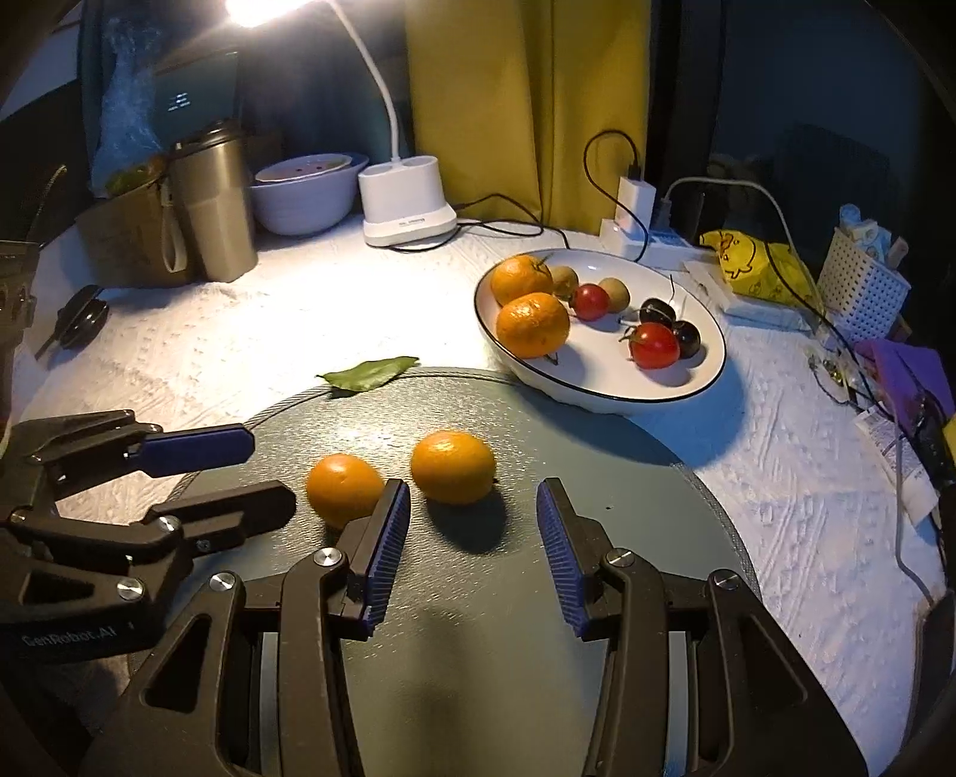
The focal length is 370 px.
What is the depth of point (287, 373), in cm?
22.2
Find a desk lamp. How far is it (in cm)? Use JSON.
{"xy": [406, 206], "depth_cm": 36.8}
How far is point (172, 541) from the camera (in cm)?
6.9
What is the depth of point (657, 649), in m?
0.047
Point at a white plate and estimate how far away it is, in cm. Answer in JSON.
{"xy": [596, 376], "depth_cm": 21.7}
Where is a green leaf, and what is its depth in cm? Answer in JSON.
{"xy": [366, 376], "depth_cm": 21.8}
